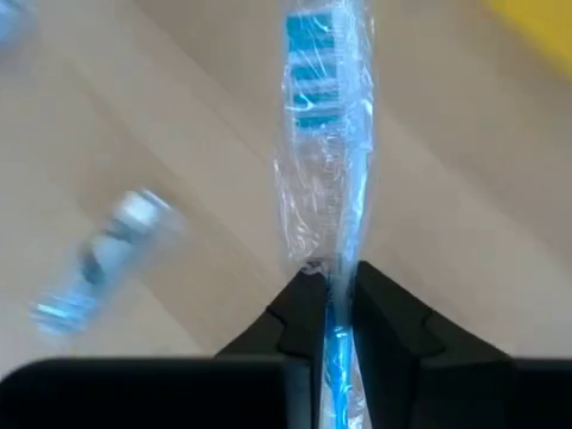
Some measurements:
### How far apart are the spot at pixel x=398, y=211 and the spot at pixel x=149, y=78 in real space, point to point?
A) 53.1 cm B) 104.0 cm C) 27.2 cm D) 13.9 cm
D) 13.9 cm

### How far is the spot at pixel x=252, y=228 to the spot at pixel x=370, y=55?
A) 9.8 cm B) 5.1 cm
A) 9.8 cm

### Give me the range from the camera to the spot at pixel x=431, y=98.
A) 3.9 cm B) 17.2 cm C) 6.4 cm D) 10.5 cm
B) 17.2 cm

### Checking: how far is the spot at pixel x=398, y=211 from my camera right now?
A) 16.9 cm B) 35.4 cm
A) 16.9 cm

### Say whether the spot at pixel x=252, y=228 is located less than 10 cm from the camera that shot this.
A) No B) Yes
A) No

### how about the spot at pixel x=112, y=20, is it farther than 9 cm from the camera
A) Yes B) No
A) Yes

